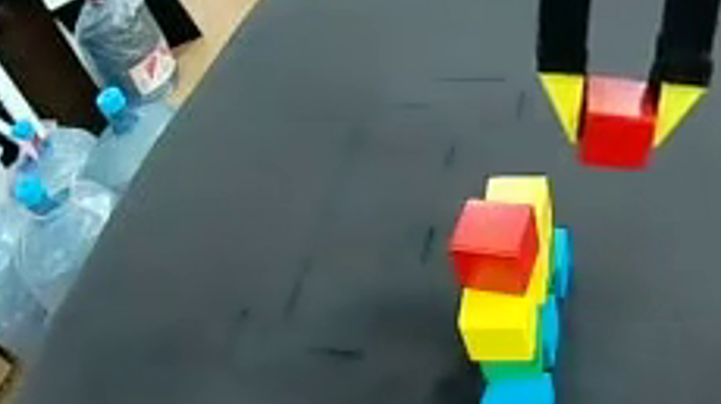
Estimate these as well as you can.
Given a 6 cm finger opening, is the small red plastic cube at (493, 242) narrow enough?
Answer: Yes
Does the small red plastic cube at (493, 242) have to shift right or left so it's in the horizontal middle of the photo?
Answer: Left
